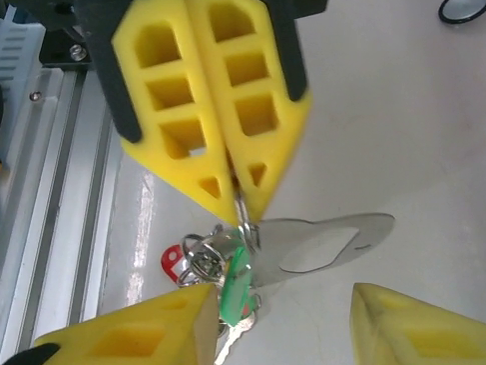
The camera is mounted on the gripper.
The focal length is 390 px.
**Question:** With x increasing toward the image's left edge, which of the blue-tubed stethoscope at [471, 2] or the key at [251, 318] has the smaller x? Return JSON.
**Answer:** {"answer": "the blue-tubed stethoscope"}

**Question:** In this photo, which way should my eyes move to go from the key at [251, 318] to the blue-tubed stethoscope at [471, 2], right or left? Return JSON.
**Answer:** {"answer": "right"}

